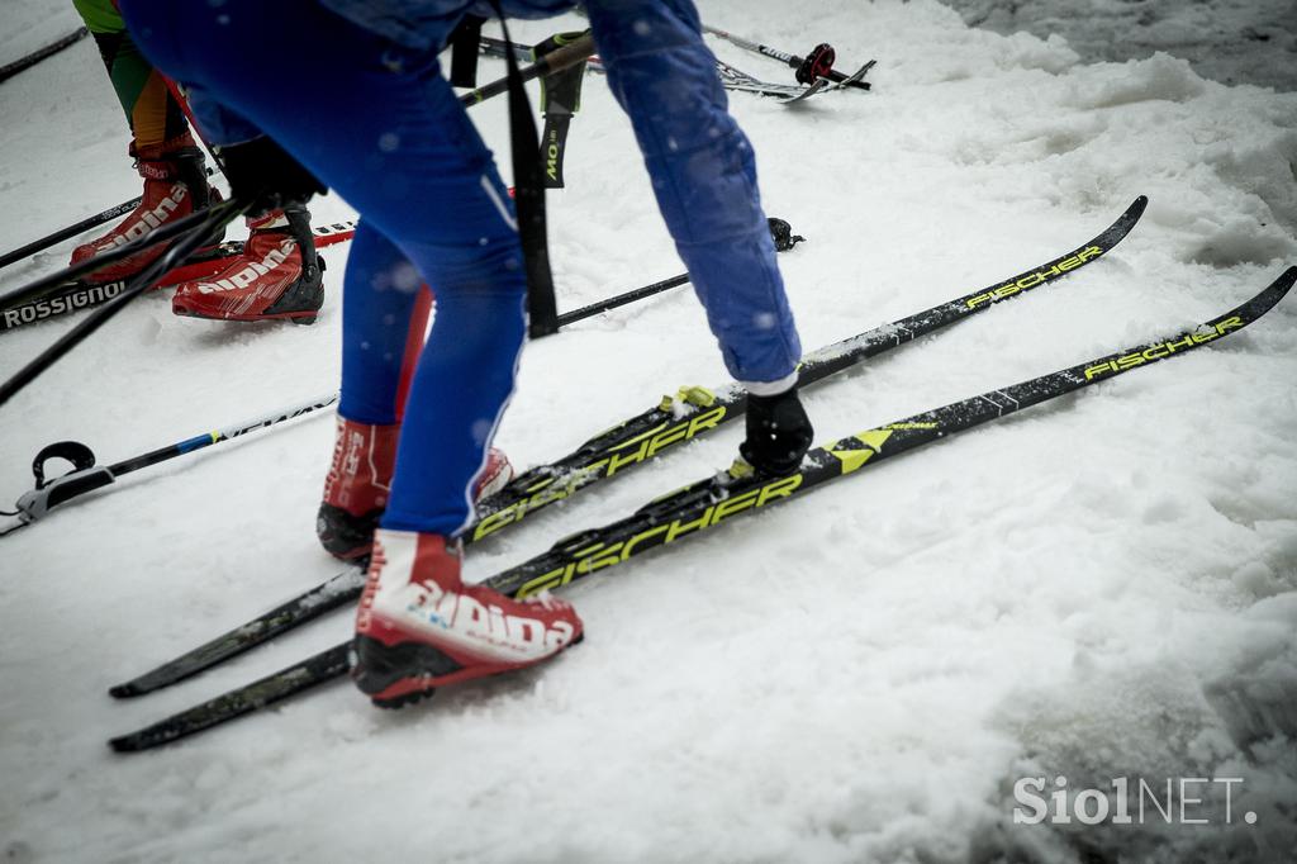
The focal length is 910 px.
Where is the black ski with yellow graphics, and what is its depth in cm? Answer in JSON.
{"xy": [631, 452], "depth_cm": 143.3}
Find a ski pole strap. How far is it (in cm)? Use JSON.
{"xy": [62, 483], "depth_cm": 147.7}
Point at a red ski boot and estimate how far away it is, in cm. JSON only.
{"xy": [445, 622], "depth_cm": 100.6}
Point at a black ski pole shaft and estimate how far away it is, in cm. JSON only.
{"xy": [133, 464], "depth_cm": 151.7}
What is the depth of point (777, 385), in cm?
119.2
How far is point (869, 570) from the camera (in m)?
1.179
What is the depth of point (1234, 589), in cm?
108.1
